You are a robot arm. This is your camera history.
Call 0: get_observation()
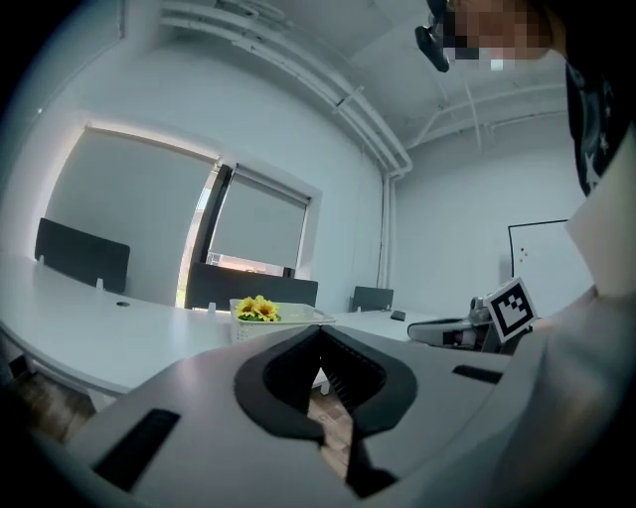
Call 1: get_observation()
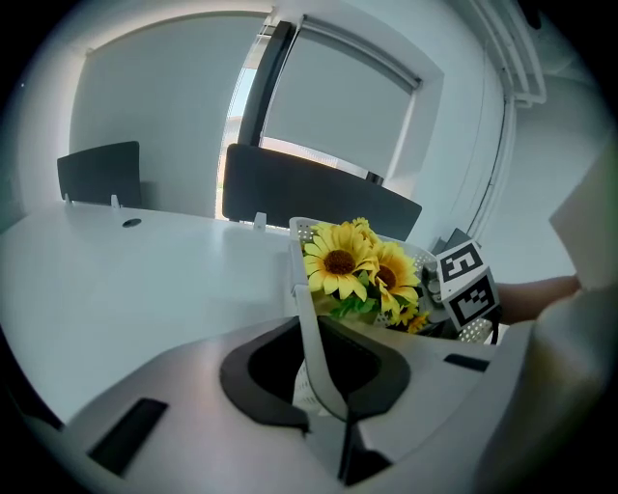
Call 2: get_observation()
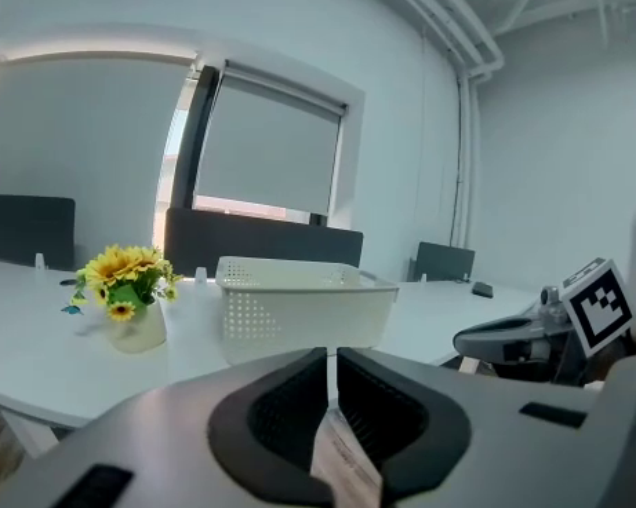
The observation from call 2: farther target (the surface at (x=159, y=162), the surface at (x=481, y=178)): The surface at (x=481, y=178).
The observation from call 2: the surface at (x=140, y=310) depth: 0.3 meters.
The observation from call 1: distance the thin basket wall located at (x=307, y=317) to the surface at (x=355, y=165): 0.8 meters.
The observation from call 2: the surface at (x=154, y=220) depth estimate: 0.7 meters.
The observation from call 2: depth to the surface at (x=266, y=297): 0.3 meters.
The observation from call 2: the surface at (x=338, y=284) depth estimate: 0.6 meters.
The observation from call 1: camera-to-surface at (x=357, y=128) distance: 0.6 meters.
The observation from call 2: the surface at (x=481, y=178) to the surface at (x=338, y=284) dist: 1.8 meters.
